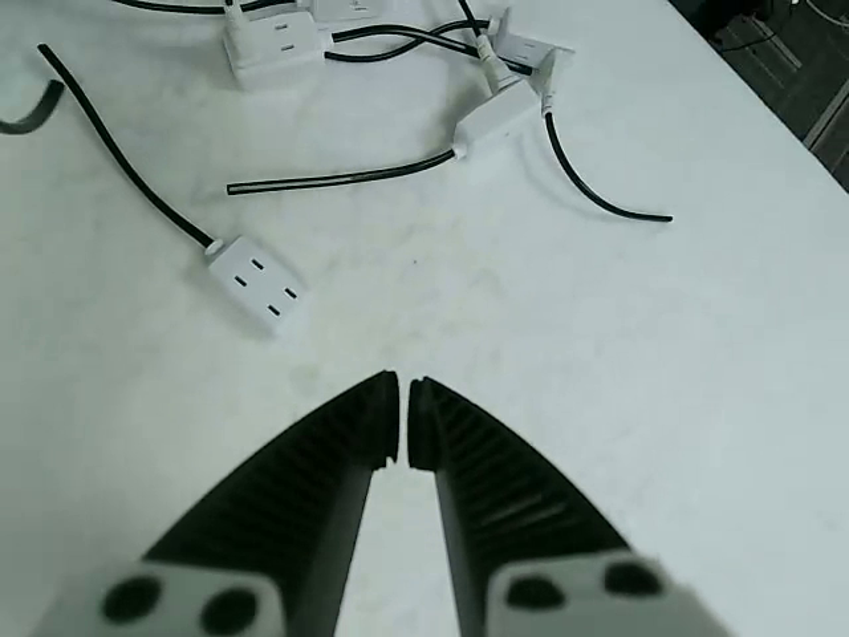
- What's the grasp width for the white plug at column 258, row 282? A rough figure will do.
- 3 cm
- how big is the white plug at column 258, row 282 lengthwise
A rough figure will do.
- 5 cm
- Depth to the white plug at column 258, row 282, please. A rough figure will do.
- 30 cm
